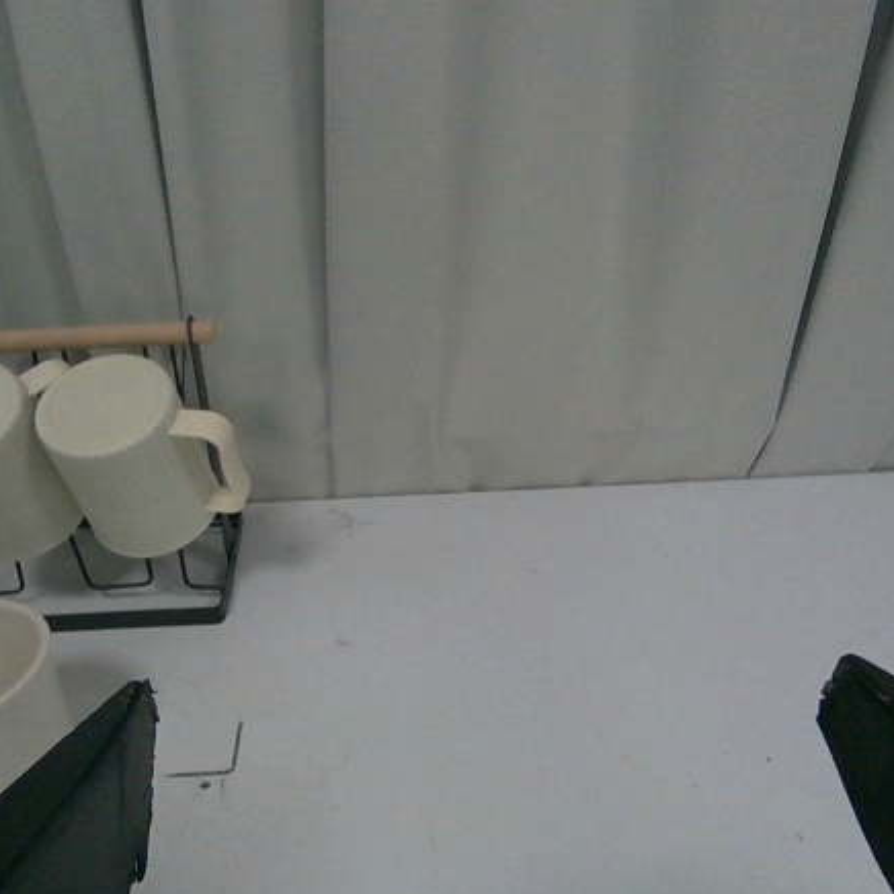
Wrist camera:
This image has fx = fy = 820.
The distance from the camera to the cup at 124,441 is 41.9 cm.
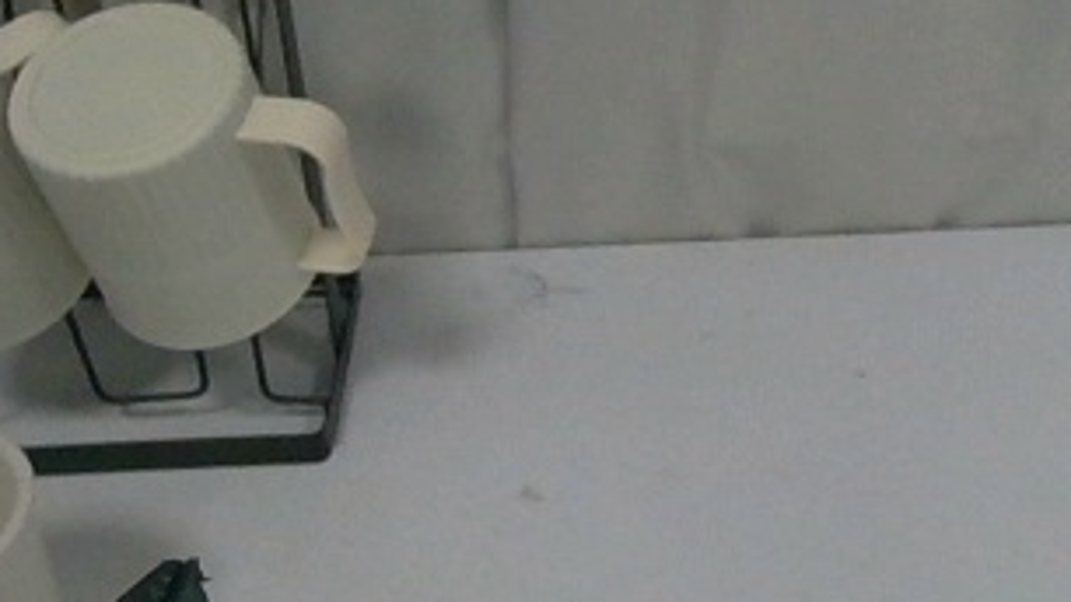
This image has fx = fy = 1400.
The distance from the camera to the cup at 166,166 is 41.9 cm.
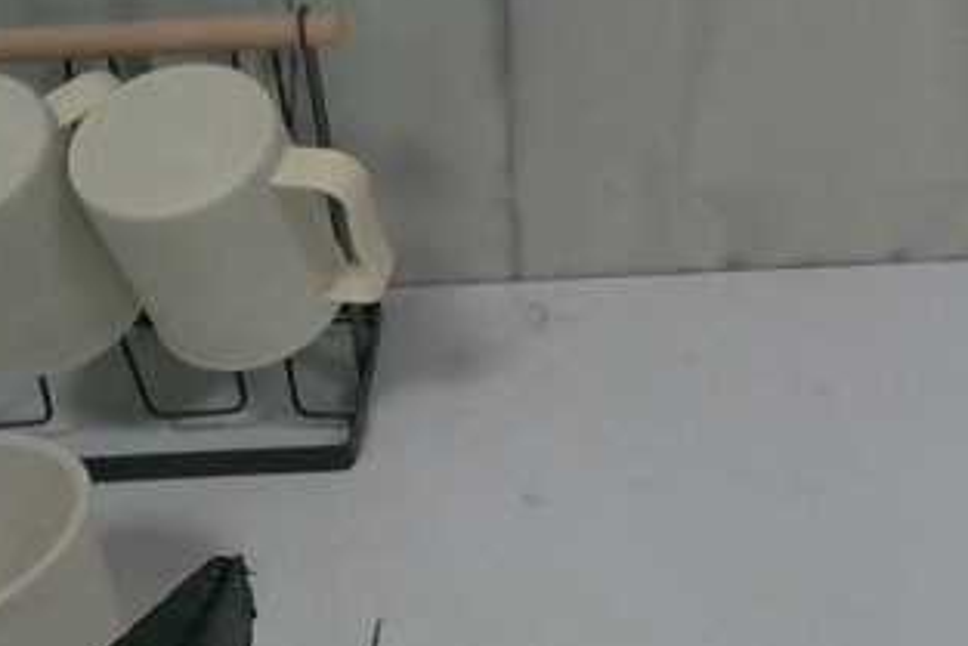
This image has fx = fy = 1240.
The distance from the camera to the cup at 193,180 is 42.2 cm.
